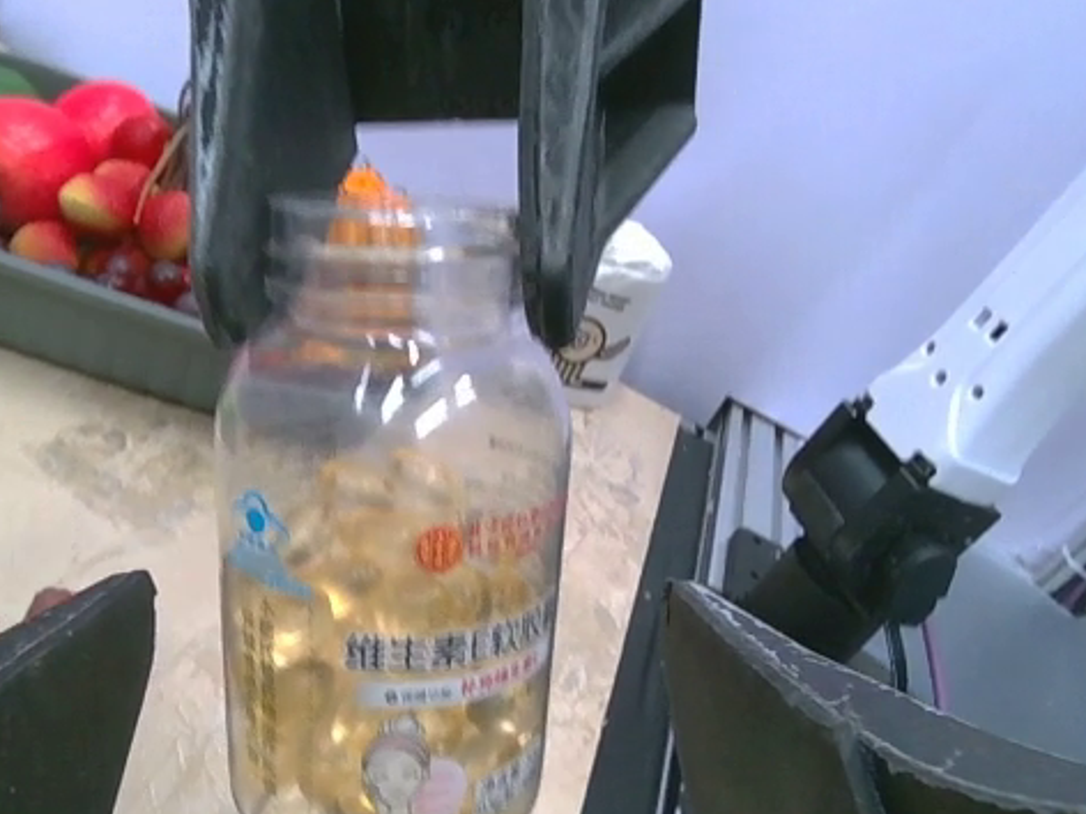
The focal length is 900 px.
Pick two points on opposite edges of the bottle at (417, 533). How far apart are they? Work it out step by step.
Real size: about 4.6 cm
Edges: (219, 533), (562, 533)
Size in pixels = 562 - 219 = 343 px
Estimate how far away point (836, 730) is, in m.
0.083
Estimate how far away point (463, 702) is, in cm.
11.8
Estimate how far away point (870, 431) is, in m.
0.425
